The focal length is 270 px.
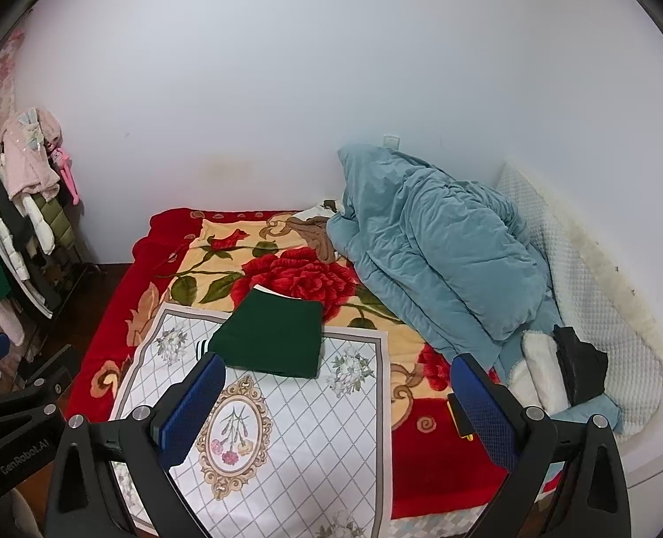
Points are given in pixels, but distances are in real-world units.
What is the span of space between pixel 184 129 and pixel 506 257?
1.568m

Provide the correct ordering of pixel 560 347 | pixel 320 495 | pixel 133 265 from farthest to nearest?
pixel 133 265
pixel 560 347
pixel 320 495

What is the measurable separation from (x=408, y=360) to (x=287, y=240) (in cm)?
79.2

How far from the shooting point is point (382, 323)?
40.01 inches

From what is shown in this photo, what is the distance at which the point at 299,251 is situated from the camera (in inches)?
49.54

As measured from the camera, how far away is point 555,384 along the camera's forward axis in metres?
0.690

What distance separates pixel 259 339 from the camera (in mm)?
879

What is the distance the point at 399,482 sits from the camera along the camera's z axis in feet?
1.906

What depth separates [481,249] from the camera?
2.898 feet

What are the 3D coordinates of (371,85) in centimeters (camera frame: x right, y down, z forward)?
(18.0, -89.1, 108.1)

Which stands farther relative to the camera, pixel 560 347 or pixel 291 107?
pixel 291 107

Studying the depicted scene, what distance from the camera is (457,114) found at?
1.180 metres

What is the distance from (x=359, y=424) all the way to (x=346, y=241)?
0.791 meters

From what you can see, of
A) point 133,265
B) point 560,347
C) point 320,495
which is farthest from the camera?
point 133,265

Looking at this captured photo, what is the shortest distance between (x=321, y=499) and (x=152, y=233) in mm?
1463

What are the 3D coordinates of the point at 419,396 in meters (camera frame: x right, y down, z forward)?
(0.293, 0.425, 0.803)

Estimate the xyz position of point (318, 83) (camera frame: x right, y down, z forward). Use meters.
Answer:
(-0.070, -0.874, 1.062)

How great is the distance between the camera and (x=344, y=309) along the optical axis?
3.441ft

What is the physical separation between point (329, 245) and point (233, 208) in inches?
24.27

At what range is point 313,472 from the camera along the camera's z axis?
591 mm

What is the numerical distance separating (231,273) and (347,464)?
2.852 feet

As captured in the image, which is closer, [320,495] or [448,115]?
[320,495]

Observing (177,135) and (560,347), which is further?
(177,135)
